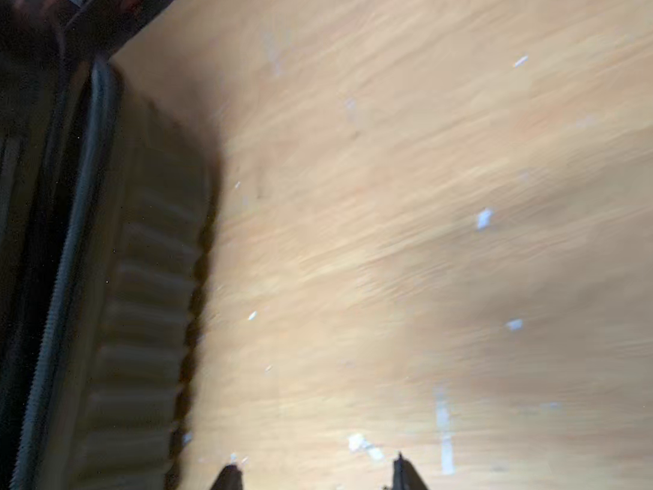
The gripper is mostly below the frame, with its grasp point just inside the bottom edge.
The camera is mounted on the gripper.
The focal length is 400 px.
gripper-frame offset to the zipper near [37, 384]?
0.112 m to the left, 0.033 m down, 0.066 m forward

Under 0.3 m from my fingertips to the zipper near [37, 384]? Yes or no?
yes

